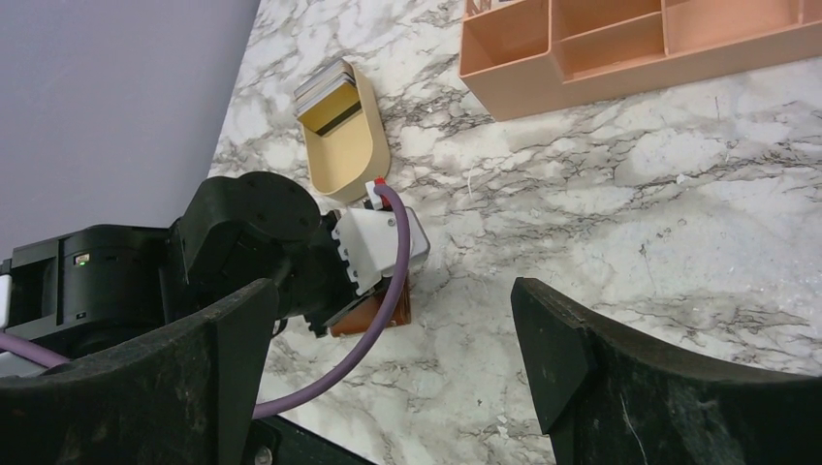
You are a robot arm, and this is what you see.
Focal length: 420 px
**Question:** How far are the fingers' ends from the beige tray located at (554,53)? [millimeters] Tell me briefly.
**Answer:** Estimated at 286 millimetres.

